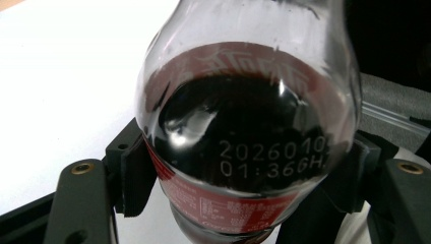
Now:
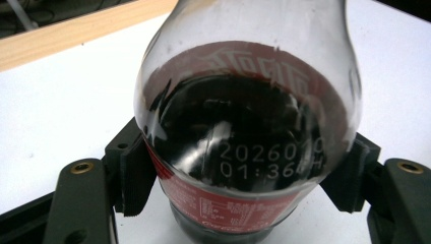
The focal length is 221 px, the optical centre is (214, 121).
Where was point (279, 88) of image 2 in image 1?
moved
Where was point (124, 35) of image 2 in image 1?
out of view
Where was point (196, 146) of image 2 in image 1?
moved
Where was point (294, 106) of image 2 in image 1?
moved
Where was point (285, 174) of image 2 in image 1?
on the gripper
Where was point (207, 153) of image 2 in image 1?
moved
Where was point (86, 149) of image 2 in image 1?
out of view
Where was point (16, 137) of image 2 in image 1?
out of view
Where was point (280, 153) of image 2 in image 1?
on the gripper
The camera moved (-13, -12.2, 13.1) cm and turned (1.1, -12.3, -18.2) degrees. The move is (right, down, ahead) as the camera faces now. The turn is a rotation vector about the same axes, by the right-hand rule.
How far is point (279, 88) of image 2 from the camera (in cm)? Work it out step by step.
Same point in image 1: it moved, so can't triangulate
Depth by eye ≈ 6.0 cm
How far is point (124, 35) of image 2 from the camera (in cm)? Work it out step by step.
Same point in image 1: out of view, so can't triangulate
Depth by eye ≈ 24.3 cm
